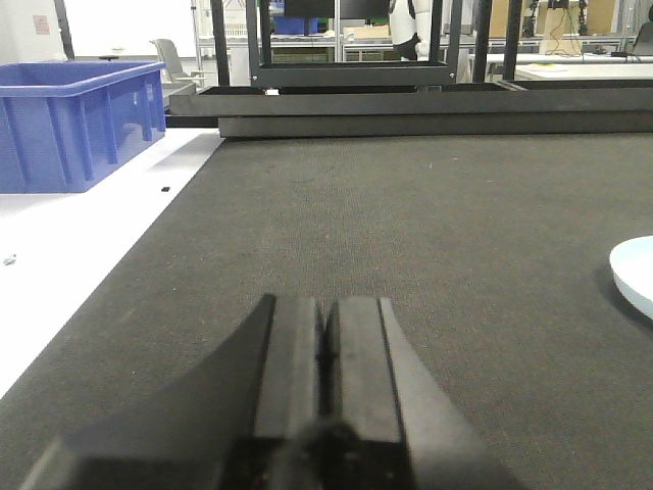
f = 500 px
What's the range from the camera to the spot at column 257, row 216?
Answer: 61.4 centimeters.
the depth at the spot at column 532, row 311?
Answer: 39.5 centimeters.
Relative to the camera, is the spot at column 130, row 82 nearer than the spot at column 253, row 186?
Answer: Nope.
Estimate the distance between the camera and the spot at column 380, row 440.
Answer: 7.5 centimeters.
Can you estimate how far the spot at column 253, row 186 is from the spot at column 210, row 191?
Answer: 6.2 centimeters.
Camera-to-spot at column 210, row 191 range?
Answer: 72.2 centimeters.
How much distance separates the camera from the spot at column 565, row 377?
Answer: 32.5 centimeters.
